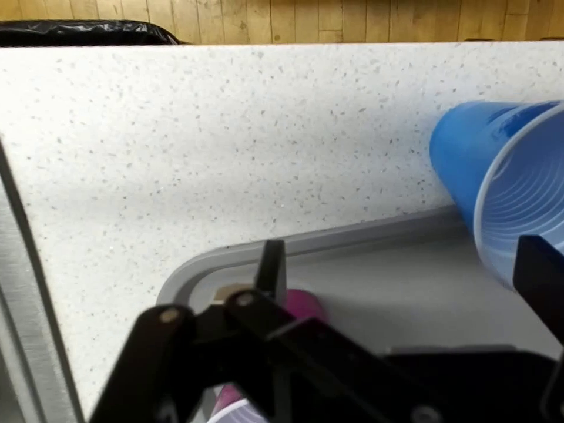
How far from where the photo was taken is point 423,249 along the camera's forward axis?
0.31m

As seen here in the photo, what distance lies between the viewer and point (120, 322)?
13.31 inches

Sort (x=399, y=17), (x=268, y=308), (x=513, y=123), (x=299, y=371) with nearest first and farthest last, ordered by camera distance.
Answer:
(x=299, y=371)
(x=268, y=308)
(x=513, y=123)
(x=399, y=17)

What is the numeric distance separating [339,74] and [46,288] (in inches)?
10.19

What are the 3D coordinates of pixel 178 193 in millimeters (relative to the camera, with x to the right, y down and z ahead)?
(-70, -12, 300)

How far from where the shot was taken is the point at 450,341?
33.7 centimetres

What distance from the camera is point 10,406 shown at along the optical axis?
1.190 ft

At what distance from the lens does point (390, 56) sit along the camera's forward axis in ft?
0.85

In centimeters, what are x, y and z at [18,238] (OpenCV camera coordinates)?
(-18.1, 1.9, 31.4)

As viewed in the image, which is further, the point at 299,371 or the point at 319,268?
the point at 319,268

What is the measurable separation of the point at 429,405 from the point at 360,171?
0.23 m

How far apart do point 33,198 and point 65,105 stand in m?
0.07

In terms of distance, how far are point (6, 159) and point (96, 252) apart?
0.08 m

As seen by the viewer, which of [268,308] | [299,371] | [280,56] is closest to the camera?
[299,371]

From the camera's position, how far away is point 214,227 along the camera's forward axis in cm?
30.8

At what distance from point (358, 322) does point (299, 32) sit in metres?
0.92

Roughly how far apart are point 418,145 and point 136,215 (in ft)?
0.65

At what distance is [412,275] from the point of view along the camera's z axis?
31.6cm

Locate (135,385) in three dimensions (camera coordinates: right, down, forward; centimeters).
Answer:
(-2.9, 3.5, 9.0)

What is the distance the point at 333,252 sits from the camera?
310 millimetres

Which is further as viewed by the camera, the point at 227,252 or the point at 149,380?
the point at 227,252

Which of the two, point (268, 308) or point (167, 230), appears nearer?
point (268, 308)

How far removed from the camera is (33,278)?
1.063ft
